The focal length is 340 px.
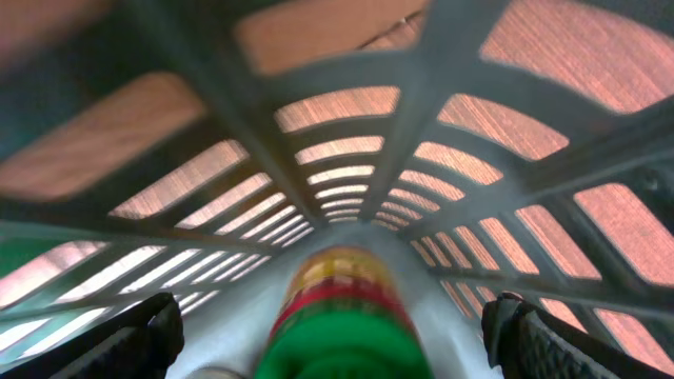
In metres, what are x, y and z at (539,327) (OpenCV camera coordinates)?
(0.045, 0.030, 0.075)

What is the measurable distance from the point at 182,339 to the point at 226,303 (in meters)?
0.127

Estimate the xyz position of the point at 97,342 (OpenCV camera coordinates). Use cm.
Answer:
(-4.7, 3.0, 6.6)

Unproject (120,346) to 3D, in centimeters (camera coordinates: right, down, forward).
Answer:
(-4.5, 3.2, 7.0)

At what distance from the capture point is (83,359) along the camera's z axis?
61mm

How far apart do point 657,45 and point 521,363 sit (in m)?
0.332

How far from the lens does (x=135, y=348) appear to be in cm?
7.6

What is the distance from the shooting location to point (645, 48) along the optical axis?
0.276 m

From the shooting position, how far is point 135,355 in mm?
77

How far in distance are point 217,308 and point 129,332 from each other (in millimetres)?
157

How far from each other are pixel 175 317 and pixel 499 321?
0.293ft

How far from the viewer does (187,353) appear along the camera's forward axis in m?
0.216

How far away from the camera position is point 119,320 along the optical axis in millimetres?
74

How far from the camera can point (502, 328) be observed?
0.091 m

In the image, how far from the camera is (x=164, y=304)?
8.8 cm

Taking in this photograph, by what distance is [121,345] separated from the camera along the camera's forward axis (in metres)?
0.070
